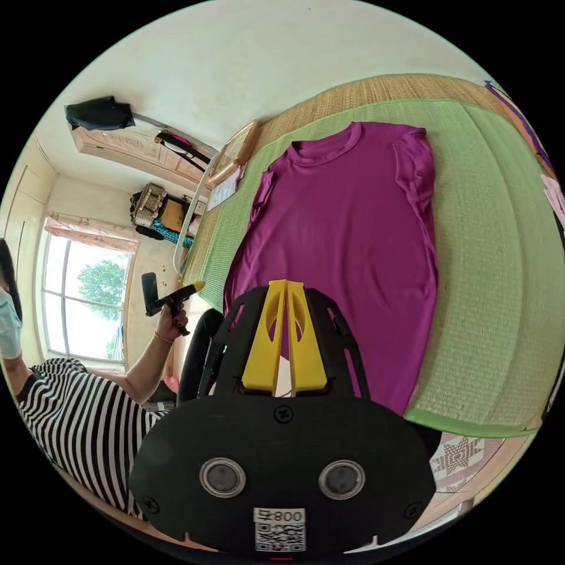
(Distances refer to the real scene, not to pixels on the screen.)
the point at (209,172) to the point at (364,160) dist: 89.4 centimetres.
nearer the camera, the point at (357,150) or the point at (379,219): The point at (379,219).
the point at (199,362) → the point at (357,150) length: 64.0 centimetres.
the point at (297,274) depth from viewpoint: 31.0 centimetres.
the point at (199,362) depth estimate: 38.7 centimetres.
